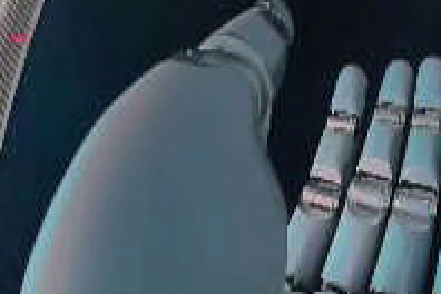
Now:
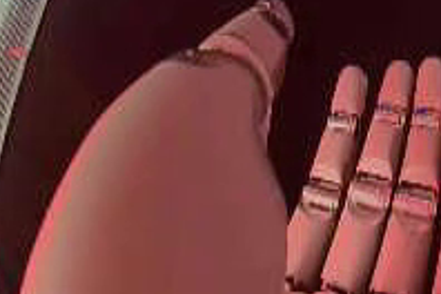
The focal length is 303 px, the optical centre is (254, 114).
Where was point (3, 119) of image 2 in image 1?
[5, 106]
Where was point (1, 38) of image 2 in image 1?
[3, 26]
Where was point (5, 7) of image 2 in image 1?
out of view
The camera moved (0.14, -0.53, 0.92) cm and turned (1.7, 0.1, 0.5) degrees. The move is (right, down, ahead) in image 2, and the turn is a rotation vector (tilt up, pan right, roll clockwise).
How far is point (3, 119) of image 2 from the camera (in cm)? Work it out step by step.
In image 1: (5, 106)
Lens distortion: too large to triangulate
Estimated depth ≈ 102.3 cm
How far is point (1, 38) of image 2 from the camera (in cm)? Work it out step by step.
In image 1: (3, 26)
Lens distortion: too large to triangulate
Estimated depth ≈ 103.0 cm
